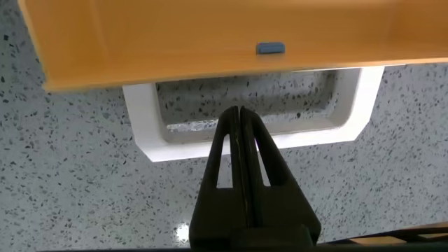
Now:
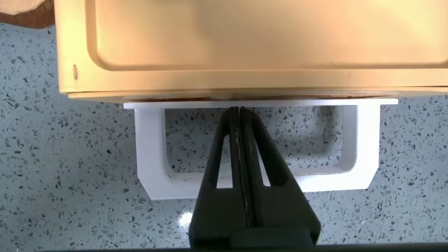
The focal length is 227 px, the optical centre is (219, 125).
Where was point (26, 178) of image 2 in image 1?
out of view
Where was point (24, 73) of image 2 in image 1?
out of view
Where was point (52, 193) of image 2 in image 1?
out of view
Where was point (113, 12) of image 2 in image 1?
out of view
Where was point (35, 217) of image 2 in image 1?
out of view
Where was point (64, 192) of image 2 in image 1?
out of view
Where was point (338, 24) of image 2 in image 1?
out of view
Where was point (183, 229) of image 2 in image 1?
out of view
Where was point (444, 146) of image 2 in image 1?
out of view
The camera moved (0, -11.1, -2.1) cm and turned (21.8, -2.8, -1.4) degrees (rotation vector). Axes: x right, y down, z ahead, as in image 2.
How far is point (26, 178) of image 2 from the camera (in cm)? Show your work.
Same point in image 1: out of view, so can't triangulate
Depth ≈ 16.1 cm
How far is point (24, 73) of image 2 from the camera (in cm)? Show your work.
Same point in image 1: out of view, so can't triangulate
Depth ≈ 15.8 cm
